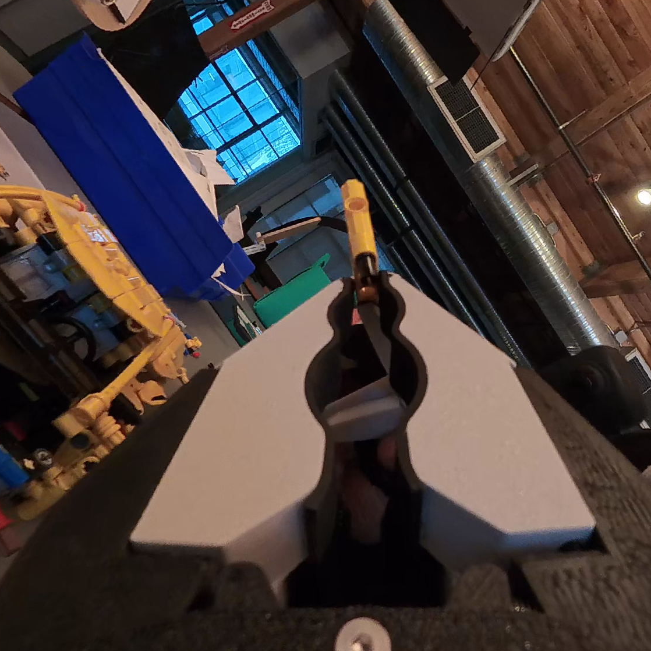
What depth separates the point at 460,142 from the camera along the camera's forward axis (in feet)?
11.704

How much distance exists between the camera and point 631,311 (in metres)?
4.212

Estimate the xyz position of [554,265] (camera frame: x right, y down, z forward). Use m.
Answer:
(1.922, -0.502, 3.699)

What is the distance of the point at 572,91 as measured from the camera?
338.0cm

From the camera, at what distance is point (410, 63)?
363.8 centimetres

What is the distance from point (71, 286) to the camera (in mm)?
214

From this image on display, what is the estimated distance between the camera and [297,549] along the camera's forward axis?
0.235 feet

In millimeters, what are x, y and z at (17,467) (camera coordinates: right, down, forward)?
(-82, 38, 137)

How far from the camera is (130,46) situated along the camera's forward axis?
4.131 ft

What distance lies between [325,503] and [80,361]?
0.148 metres

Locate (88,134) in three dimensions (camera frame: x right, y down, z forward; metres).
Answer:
(-0.252, -0.208, 0.540)

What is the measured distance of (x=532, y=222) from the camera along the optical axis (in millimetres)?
3706

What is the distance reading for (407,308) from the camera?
0.114 m
